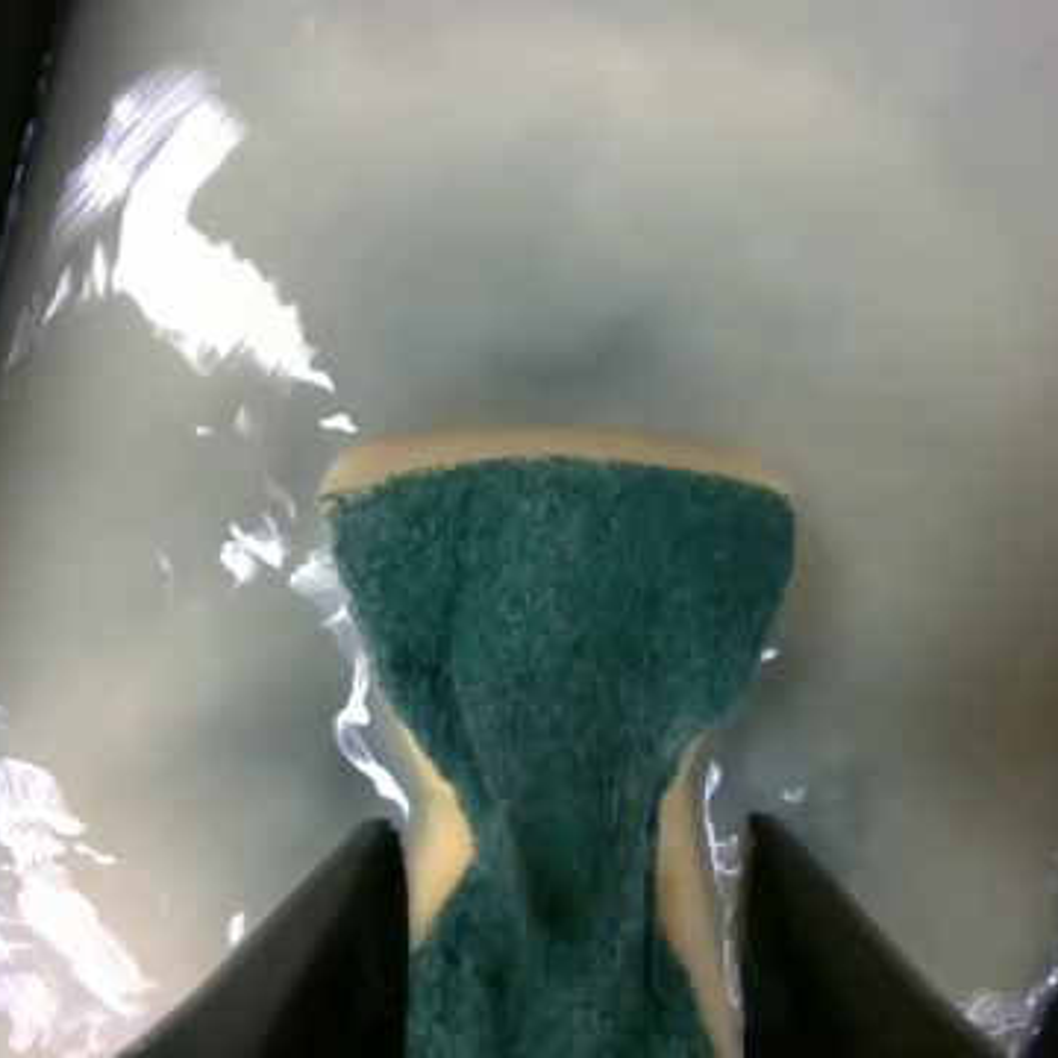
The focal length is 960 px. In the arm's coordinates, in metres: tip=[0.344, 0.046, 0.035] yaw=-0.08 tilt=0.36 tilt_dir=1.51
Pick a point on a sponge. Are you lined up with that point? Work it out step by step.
Sponge: pixel (562, 556)
Spot straight below the gripper: (566, 860)
Error right in the picture ≈ 0.000 m
Error up in the picture ≈ 0.031 m
Picture right, in the arm's axes = (cos(yaw), sin(yaw)) = (cos(-0.08), sin(-0.08)) = (0.997, -0.080)
Picture up, in the arm's axes = (-sin(yaw), cos(yaw)) = (0.080, 0.997)
Move = error right * picture right + error up * picture up = 0.000 * (0.997, -0.080) + 0.031 * (0.080, 0.997) = (0.002, 0.031) m
New position = tip + move = (0.344, 0.046) + (0.002, 0.031) = (0.346, 0.077) m
Length of the move = sqrt(0.002^2 + 0.031^2) = 0.031 m
Lined up (within 0.02 m)? 0.031 >= 0.02, so no
